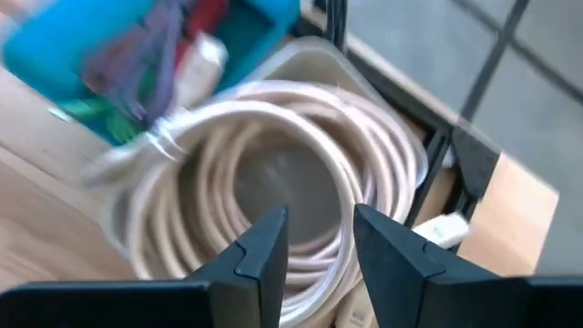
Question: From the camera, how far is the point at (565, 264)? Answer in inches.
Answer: 51.9 inches

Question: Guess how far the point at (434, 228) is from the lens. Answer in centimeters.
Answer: 27.4 centimeters

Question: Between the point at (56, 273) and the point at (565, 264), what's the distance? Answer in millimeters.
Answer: 1806 millimeters

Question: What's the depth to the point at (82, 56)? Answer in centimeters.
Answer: 22.0 centimeters

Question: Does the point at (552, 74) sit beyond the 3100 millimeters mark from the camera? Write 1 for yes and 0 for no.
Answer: 0

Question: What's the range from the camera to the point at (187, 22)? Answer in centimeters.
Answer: 25.9 centimeters

